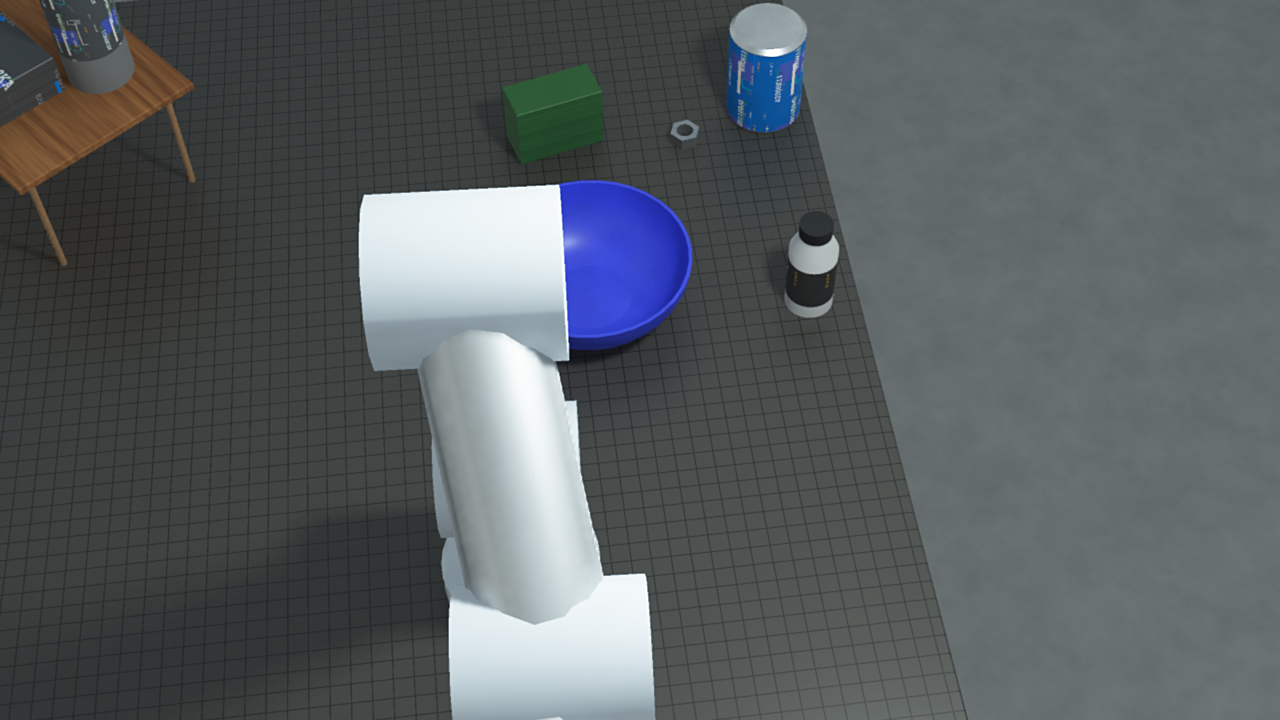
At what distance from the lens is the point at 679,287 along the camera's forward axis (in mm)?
1528

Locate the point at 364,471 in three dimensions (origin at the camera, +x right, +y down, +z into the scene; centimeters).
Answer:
(-23.6, 9.5, 145.5)

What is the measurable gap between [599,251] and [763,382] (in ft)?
0.686

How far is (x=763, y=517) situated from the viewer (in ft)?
4.670

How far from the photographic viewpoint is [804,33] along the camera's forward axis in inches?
63.88

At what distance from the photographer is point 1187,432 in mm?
2225

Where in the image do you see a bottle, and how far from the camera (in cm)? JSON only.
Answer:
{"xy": [812, 266], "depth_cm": 149.4}

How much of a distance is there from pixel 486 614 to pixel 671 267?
2.317ft

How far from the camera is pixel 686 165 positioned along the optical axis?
166.8 centimetres

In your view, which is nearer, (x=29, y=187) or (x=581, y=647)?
(x=581, y=647)

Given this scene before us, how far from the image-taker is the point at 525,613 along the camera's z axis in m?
0.889

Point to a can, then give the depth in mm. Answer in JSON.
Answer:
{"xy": [765, 67], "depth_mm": 1619}

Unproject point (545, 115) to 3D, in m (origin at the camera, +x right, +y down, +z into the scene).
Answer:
(-0.091, -0.234, 1.631)

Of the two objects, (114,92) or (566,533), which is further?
(114,92)

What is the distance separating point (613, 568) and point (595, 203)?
371 millimetres

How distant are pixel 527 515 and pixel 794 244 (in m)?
0.665

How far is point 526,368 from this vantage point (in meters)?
0.898

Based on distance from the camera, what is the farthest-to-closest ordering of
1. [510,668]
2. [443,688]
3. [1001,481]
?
[1001,481] > [443,688] > [510,668]

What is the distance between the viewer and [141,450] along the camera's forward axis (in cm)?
147.0
